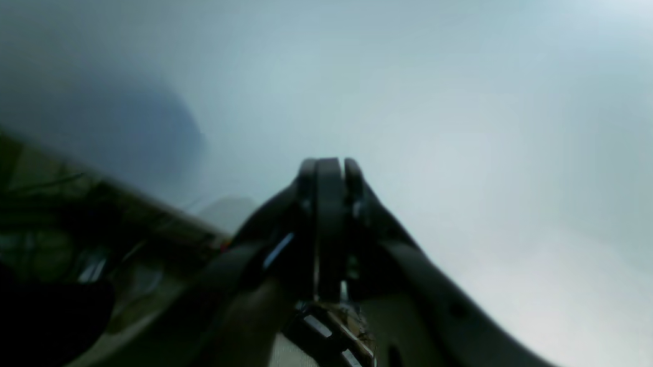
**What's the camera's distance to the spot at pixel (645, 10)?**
19.4 centimetres

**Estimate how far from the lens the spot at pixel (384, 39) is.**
18.5 centimetres

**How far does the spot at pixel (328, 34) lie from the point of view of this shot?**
18.4 centimetres

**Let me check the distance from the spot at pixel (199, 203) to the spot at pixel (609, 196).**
21.8 centimetres

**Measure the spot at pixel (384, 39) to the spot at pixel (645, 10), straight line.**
15.3 centimetres

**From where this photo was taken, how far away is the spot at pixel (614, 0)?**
19.4 centimetres

